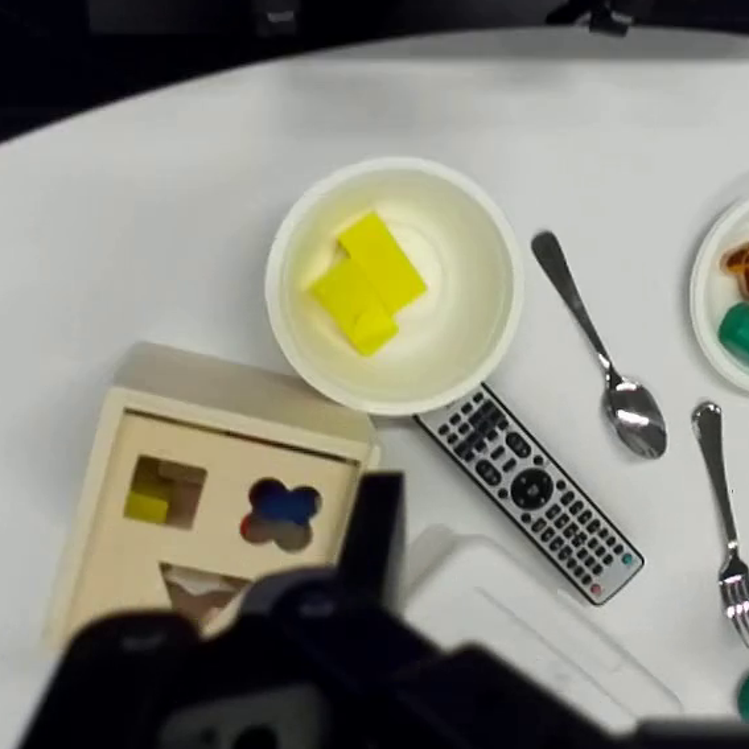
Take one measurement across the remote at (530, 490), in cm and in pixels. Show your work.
Real span ≈ 4.8 cm
Opposite edges: (507, 513), (558, 465)
Apparent span = √((558 − 507)² + (513 − 465)²) = 70 px
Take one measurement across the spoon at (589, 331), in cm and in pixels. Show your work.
Real span ≈ 17.6 cm
Opposite edges: (538, 234), (656, 457)
Apparent span = √((656 − 538)² + (457 − 234)²) = 252 px
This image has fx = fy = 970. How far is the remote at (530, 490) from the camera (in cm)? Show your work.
Depth = focal length × real span / apparent span = 970 × 4.8 / 70 = 66.5 cm
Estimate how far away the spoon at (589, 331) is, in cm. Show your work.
Depth = focal length × real span / apparent span = 970 × 17.6 / 252 = 67.7 cm
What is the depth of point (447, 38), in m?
0.606
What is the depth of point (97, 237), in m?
0.582
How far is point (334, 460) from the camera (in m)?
0.505
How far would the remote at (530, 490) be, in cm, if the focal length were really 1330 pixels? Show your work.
Depth = focal length × real span / apparent span = 1330 × 4.8 / 70 = 91.2 cm
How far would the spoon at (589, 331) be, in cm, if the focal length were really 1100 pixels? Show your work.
Depth = focal length × real span / apparent span = 1100 × 17.6 / 252 = 76.8 cm
